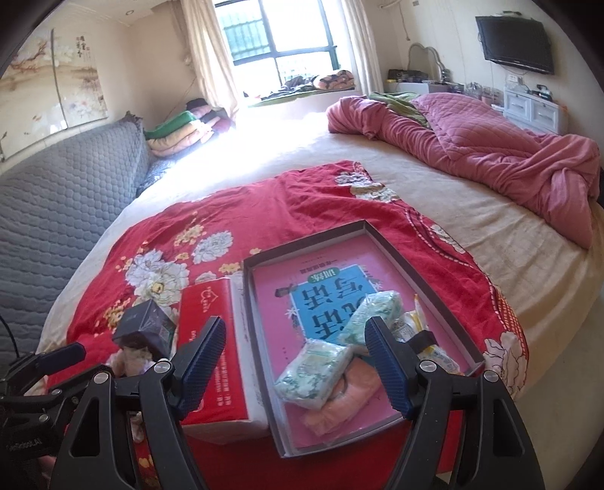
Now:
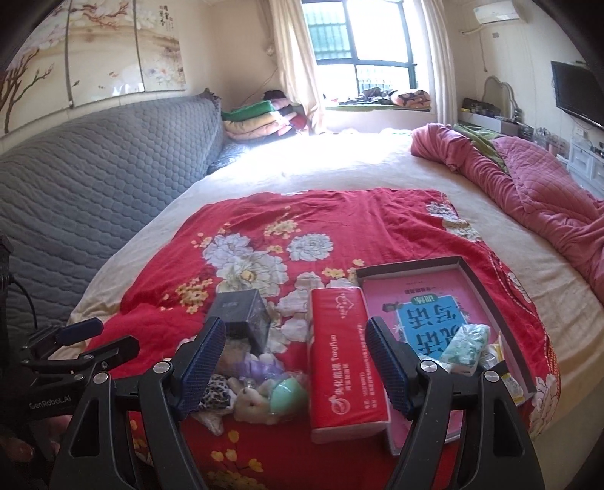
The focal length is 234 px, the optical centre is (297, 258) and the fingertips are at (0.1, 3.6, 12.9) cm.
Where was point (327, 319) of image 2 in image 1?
[190, 316]
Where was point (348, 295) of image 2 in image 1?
[214, 287]
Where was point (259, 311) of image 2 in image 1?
[156, 319]
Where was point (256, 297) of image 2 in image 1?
[151, 306]
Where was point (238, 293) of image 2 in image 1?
[139, 306]
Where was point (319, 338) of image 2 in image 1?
[180, 336]
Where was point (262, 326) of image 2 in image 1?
[163, 334]
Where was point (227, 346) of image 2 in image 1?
[130, 356]
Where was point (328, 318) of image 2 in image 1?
[191, 314]
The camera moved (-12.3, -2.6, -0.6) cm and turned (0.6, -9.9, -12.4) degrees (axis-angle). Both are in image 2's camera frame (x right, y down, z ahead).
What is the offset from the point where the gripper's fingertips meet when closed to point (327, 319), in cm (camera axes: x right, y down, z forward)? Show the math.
In image 1: (190, 316)
Lens distortion: too large to triangulate
Depth ≈ 26.0 cm
Right of the camera ≈ 3.4 cm
Down from the camera ≈ 7.0 cm
Offset = (right, down, depth) − fingertips = (3.4, 7.0, 26.0) − (0.1, 3.6, 12.9) = (3.3, 3.4, 13.1) cm
Is that point where the fingertips would close? no
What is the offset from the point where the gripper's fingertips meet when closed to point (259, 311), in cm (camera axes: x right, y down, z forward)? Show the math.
In image 1: (156, 319)
Lens distortion: too large to triangulate
Depth ≈ 35.2 cm
Right of the camera ≈ -5.9 cm
Down from the camera ≈ 8.2 cm
Offset = (right, down, depth) − fingertips = (-5.9, 8.2, 35.2) − (0.1, 3.6, 12.9) = (-6.0, 4.6, 22.3) cm
Is that point where the fingertips would close? no
